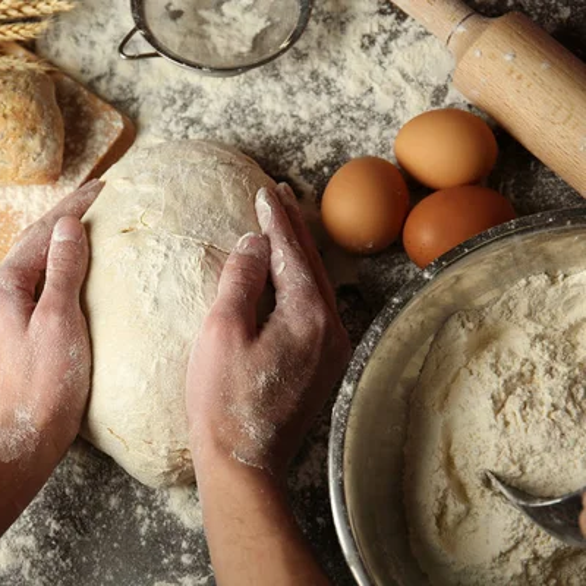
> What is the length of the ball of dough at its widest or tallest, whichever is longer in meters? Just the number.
0.179
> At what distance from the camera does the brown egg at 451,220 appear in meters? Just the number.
0.705
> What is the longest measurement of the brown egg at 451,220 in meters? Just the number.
0.060
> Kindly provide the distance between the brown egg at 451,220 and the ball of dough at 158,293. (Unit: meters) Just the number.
0.166
